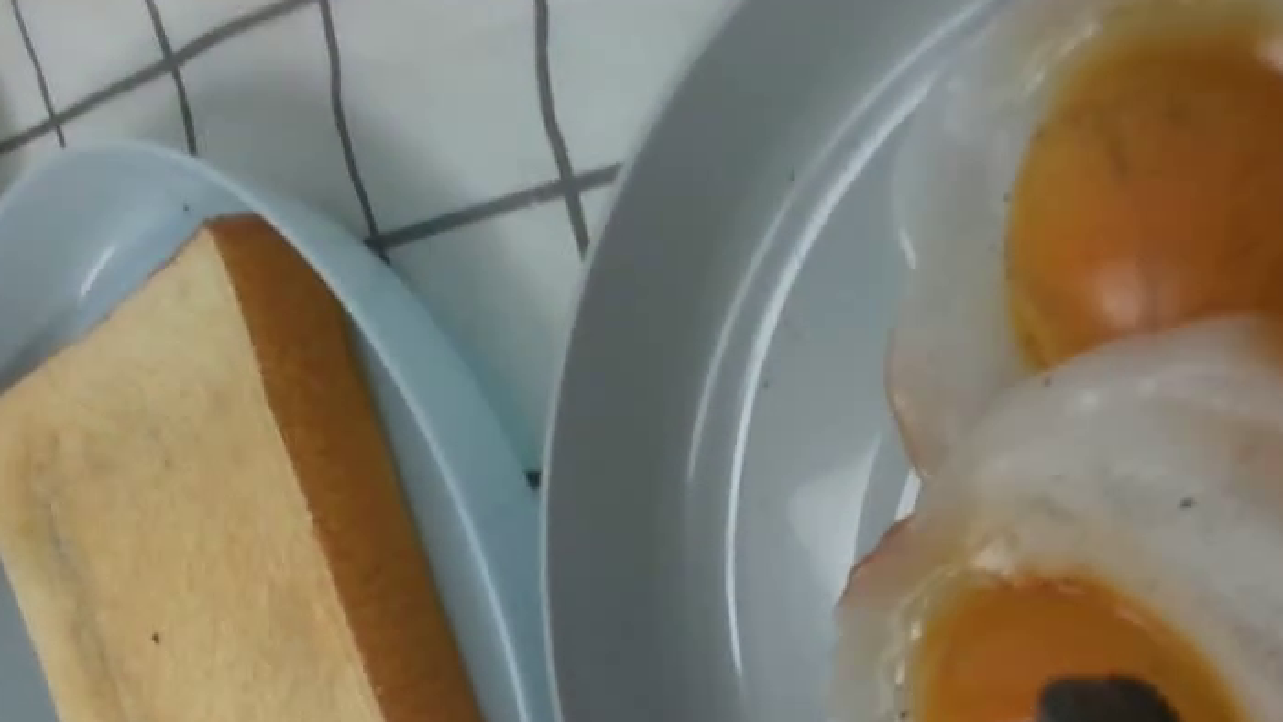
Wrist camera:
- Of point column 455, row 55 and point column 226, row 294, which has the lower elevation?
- It's point column 455, row 55.
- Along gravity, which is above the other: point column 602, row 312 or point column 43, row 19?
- Point column 602, row 312 is higher.
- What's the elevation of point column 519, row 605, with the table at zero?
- It's 1.8 cm up.
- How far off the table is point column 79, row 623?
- Its height is 2.1 cm.
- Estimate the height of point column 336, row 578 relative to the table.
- It's 2.0 cm up.
